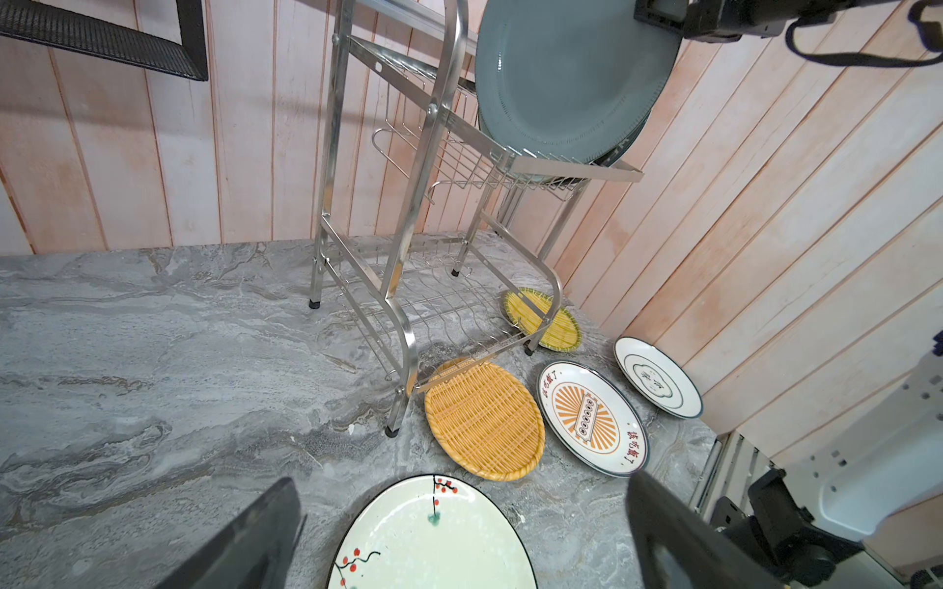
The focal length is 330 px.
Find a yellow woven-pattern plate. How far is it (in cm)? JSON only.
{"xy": [483, 414], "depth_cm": 46.8}
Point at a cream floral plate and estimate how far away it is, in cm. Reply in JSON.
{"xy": [430, 534], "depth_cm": 33.6}
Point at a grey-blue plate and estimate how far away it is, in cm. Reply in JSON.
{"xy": [574, 66], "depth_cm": 35.7}
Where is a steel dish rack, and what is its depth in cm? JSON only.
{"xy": [440, 303], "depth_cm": 63.2}
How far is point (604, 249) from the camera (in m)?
0.83
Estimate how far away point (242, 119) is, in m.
0.48
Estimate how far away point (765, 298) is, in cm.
63.2
